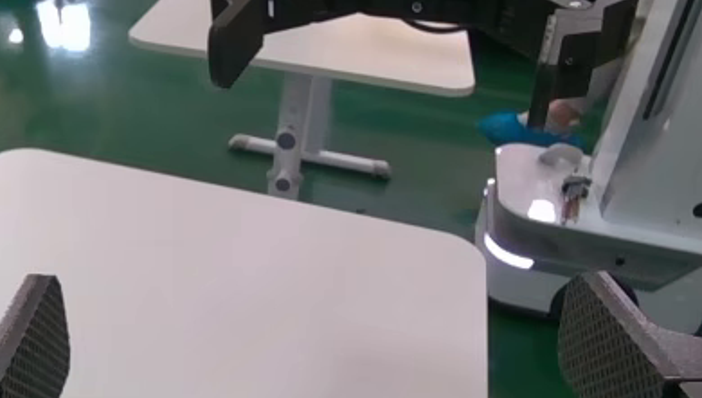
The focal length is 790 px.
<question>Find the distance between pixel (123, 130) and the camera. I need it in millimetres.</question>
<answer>I'd estimate 2651mm.</answer>
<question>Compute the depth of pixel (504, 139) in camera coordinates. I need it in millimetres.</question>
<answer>Approximately 2567mm.</answer>
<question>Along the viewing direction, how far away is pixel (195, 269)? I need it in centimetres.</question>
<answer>Close to 77.9cm.</answer>
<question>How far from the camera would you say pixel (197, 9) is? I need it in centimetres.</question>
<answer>147.5cm, roughly.</answer>
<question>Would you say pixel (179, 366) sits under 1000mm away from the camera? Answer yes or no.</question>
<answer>yes</answer>
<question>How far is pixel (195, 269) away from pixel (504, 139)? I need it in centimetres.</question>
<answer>~191.4cm</answer>
